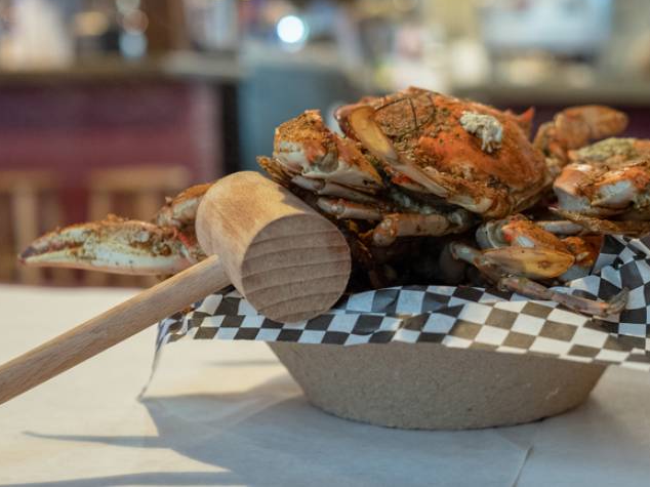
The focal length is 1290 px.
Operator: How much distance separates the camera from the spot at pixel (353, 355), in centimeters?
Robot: 63.8 cm.
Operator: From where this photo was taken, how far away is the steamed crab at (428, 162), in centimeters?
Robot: 64.7 cm.
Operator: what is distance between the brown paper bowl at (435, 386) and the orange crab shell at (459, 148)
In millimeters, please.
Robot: 120 mm.
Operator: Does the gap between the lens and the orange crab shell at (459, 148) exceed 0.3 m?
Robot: Yes.
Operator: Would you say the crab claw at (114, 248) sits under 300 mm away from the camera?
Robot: No.
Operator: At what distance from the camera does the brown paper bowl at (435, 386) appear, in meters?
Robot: 0.642 m.
